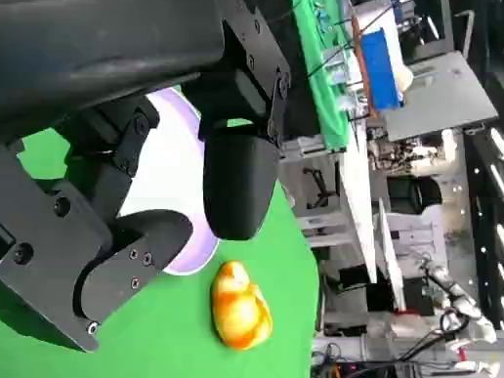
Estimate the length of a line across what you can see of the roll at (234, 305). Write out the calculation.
Real span ~ 9.7 cm
Edge pixels: (217, 270), (255, 346)
Apparent span = sqrt((255 - 217)**2 + (346 - 270)**2) = 85 px
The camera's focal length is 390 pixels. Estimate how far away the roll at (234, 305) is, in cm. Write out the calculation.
Depth = focal length * real span / apparent span = 390 * 9.7 / 85 = 44.5 cm
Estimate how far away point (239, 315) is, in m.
0.44
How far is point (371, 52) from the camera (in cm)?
115.8
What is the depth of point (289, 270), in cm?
70.9
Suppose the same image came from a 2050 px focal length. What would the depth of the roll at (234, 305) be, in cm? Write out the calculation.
Depth = focal length * real span / apparent span = 2050 * 9.7 / 85 = 233.9 cm
